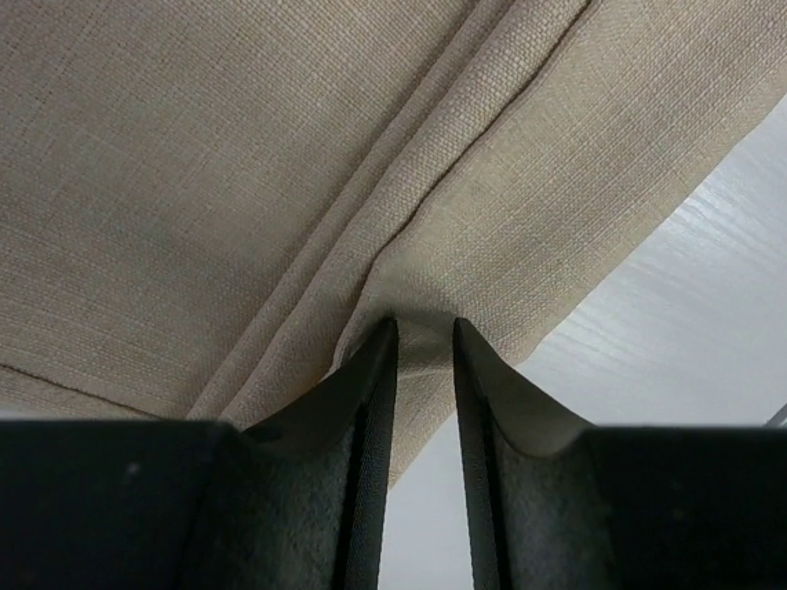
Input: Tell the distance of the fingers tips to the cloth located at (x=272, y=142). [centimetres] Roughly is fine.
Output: Close to 6 cm.
